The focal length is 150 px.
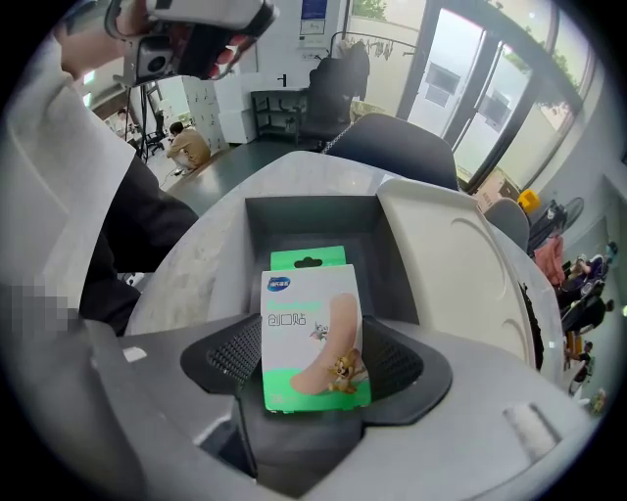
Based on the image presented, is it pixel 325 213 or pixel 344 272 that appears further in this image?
pixel 325 213

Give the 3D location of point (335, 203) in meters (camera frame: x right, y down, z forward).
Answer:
(0.019, -0.040, 0.133)

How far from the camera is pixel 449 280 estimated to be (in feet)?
0.251

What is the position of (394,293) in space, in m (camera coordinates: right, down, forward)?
(0.063, 0.038, 0.107)

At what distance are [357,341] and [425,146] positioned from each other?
1.573 feet

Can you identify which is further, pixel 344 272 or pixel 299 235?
pixel 299 235

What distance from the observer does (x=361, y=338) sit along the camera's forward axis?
3.45 inches

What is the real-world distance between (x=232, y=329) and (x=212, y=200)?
158.6cm

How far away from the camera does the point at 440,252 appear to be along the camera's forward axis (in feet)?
0.288

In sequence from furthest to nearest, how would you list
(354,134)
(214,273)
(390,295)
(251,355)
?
1. (354,134)
2. (214,273)
3. (390,295)
4. (251,355)

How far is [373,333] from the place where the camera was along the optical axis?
0.252 feet

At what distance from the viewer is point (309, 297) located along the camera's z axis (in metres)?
0.099

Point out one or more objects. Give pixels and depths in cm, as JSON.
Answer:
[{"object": "small green-and-white cardboard package", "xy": [314, 327], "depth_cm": 9.2}, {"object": "dark grey rectangular container", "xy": [314, 216], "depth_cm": 14.3}]

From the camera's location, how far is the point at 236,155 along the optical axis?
1690mm

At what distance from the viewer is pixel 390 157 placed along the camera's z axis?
1.073ft

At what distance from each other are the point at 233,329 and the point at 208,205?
5.056 ft

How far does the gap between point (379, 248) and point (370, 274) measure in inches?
1.08

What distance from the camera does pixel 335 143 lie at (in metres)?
0.347
